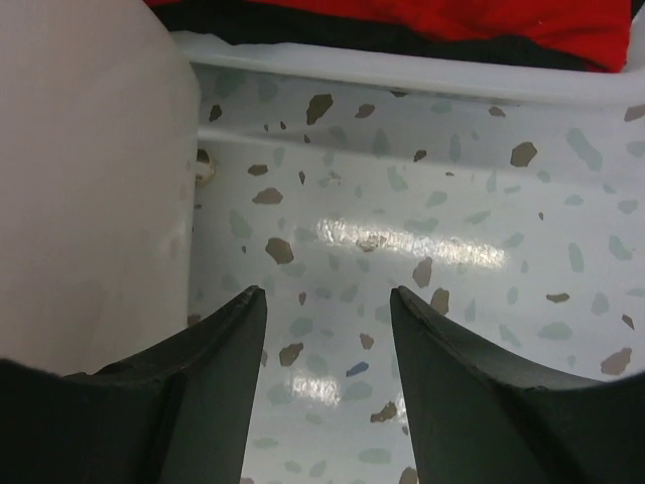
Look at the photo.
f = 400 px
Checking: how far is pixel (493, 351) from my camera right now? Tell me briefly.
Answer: Around 0.088 metres.
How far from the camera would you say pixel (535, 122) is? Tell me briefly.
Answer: It's 0.259 metres away.
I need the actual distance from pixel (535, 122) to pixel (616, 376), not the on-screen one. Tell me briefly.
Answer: ~0.171 metres
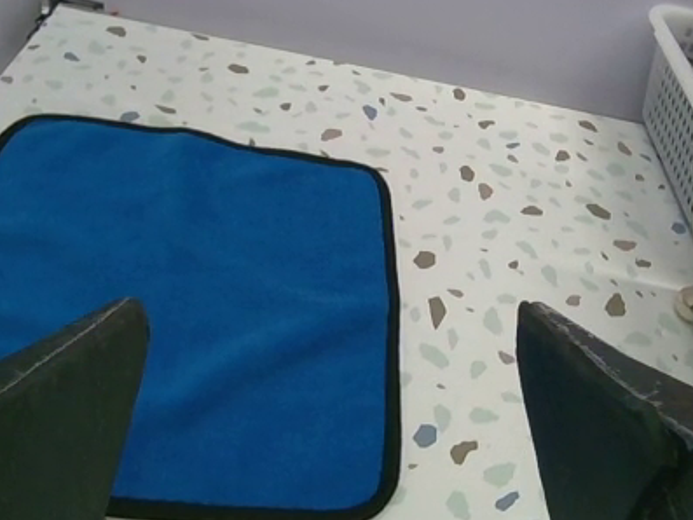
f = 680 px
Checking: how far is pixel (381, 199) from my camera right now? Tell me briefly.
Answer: Around 0.507 metres.
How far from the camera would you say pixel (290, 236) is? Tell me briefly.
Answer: It's 0.462 metres away.
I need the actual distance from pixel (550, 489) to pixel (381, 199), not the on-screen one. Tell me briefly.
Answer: ~0.390 metres
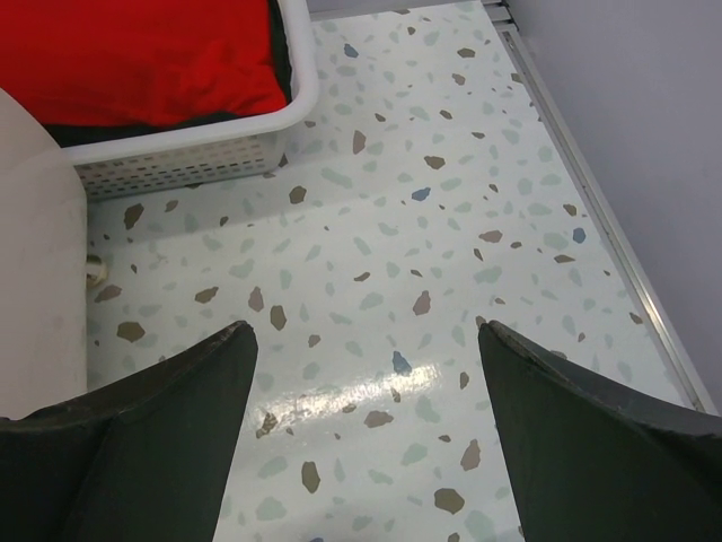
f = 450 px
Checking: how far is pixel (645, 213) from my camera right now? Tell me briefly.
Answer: Around 0.408 metres.
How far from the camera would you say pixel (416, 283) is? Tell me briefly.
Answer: It's 0.368 metres away.
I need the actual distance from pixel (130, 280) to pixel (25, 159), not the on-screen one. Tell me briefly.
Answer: ~0.141 metres
